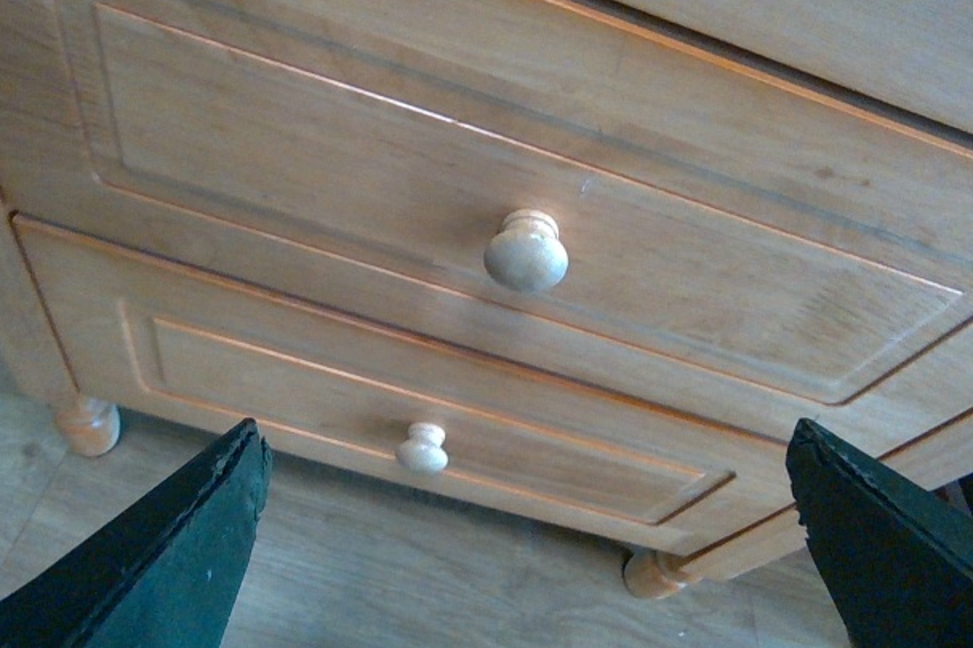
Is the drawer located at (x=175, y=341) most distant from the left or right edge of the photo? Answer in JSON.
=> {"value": "right"}
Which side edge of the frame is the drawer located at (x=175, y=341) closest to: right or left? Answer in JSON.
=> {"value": "left"}
